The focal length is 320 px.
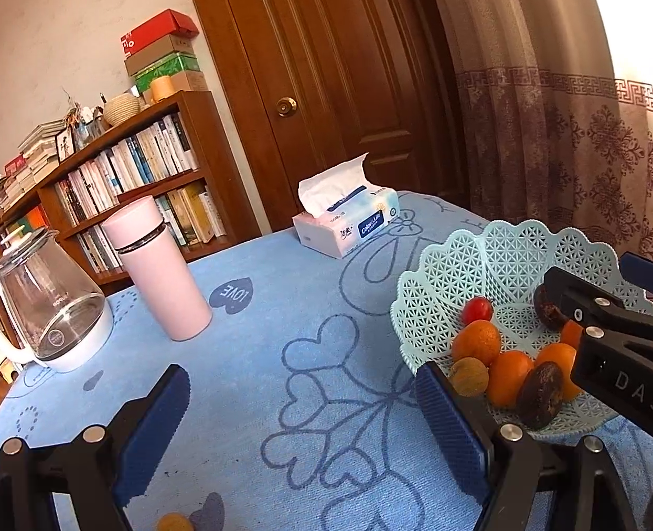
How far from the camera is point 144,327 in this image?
38.1 cm

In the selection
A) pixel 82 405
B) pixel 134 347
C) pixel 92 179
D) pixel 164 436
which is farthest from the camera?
pixel 92 179

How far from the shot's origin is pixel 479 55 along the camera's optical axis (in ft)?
2.15

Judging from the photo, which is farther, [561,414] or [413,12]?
[413,12]

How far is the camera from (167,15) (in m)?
0.73

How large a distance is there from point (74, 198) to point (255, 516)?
1.42 meters

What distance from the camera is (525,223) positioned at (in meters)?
0.27

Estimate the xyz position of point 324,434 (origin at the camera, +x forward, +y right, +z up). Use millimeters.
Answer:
(209, 1, -121)

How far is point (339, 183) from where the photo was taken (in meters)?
0.43

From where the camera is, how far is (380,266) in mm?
367

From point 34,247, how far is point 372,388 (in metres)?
0.43

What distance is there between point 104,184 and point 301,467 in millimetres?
1268

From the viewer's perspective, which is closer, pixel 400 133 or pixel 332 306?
pixel 332 306

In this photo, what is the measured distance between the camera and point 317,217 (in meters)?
0.42

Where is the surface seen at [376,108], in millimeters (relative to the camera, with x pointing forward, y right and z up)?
(1040, 185, 555)

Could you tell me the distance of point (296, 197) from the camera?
3.950 feet

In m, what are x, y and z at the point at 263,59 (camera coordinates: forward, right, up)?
(0.956, -0.207, 0.729)

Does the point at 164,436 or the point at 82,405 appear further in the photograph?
the point at 82,405

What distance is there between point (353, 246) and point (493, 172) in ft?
2.14

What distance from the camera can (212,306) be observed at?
392 mm

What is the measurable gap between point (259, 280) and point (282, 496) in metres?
0.28

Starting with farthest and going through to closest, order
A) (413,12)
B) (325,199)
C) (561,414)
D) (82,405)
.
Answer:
(413,12) → (325,199) → (82,405) → (561,414)

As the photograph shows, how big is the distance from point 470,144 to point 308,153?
1.862ft
